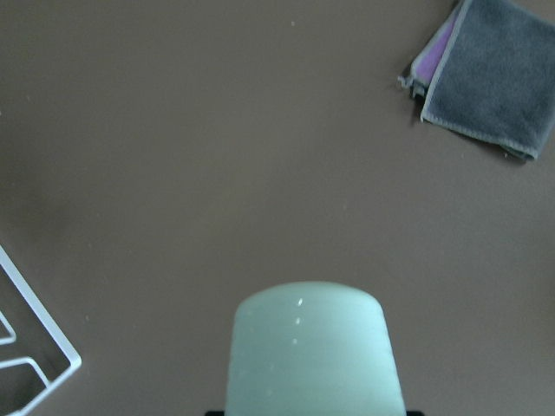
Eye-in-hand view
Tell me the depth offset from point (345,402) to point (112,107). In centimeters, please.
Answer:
26.8 centimetres
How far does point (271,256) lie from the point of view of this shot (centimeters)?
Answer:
34.4 centimetres
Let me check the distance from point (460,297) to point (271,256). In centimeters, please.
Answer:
15.9 centimetres
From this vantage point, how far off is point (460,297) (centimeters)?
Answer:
33.1 centimetres
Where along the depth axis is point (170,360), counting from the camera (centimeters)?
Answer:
33.3 centimetres
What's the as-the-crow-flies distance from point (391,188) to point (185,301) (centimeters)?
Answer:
20.2 centimetres
